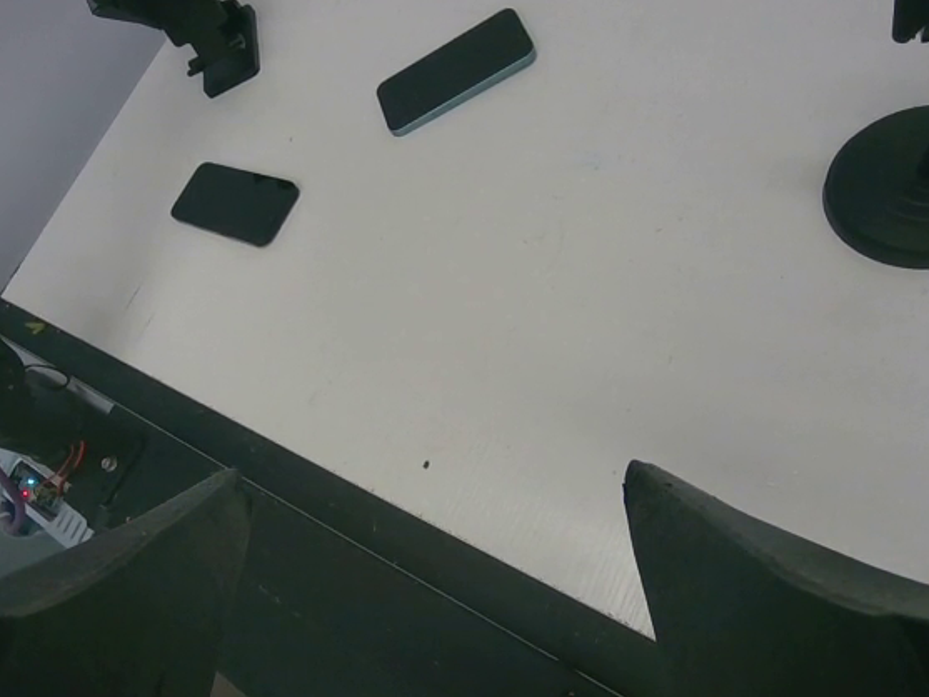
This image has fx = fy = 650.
Prompt: how much to nudge the hand left or right for the black stand at (898, 199)
Response: 28.2 cm right

Prompt: Would moving the gripper 52 cm in its pointing direction leave it still before the black stand at (898, 199)?
Response: no

